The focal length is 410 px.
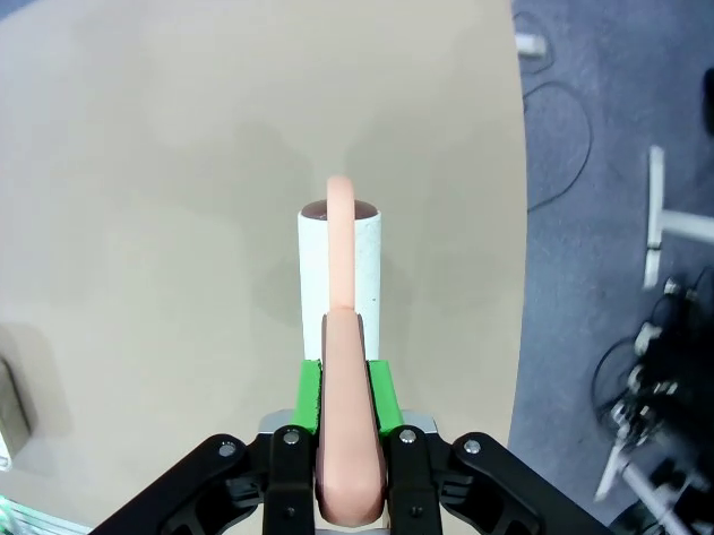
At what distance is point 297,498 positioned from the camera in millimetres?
80

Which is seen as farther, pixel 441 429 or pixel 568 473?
pixel 568 473

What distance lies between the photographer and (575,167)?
1065 mm

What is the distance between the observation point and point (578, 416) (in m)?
1.232

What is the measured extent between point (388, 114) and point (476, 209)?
9.7 centimetres

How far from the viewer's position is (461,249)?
306 mm

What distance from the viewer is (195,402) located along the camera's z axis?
1.075 ft

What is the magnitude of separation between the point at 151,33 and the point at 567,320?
49.76 inches

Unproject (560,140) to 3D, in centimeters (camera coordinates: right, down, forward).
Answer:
(58.7, -36.9, 104.9)

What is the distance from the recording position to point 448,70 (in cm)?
27.7

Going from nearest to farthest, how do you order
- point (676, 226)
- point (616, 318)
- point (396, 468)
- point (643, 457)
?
point (396, 468) < point (676, 226) < point (616, 318) < point (643, 457)

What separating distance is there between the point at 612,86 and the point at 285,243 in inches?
48.53

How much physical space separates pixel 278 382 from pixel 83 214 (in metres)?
0.222

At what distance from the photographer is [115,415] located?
1.084 feet

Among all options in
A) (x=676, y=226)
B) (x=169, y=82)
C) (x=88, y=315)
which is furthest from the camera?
(x=676, y=226)

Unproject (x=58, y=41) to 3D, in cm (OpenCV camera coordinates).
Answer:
(-27.1, -20.8, 26.0)

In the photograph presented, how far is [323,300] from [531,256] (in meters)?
1.054

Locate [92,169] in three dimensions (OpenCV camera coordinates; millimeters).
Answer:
(-220, -83, 286)

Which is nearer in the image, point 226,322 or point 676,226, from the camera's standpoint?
point 226,322

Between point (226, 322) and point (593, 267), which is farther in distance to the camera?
point (593, 267)

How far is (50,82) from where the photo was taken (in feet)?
0.878

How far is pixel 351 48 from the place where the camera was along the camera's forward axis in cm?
27.3

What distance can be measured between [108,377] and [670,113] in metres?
1.599
